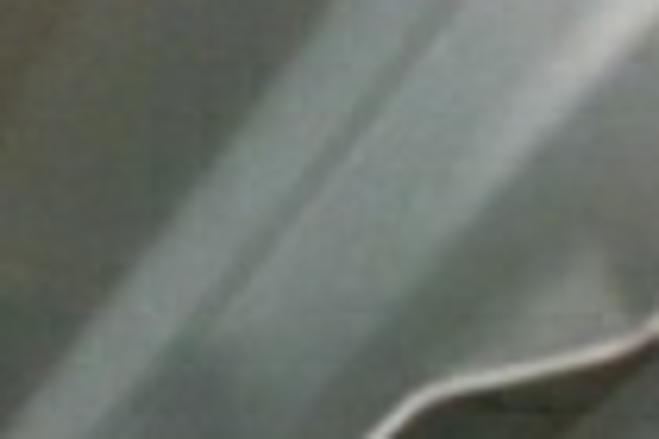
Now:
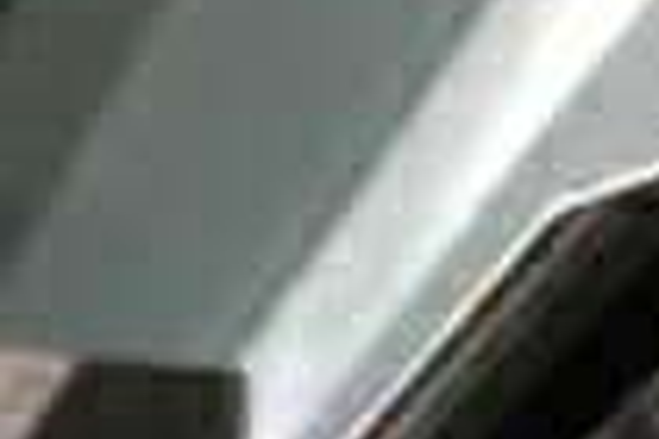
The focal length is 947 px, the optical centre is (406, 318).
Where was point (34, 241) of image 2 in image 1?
out of view
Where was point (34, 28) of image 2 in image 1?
out of view
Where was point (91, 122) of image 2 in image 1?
[41, 382]
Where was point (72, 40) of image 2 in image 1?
[29, 242]
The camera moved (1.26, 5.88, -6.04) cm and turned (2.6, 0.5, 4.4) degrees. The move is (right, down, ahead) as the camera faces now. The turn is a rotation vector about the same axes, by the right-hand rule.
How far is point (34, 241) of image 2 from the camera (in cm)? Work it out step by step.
Same point in image 1: out of view, so can't triangulate
Depth: about 20.0 cm
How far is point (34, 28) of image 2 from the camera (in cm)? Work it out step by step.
Same point in image 1: out of view, so can't triangulate
Depth: about 21.6 cm
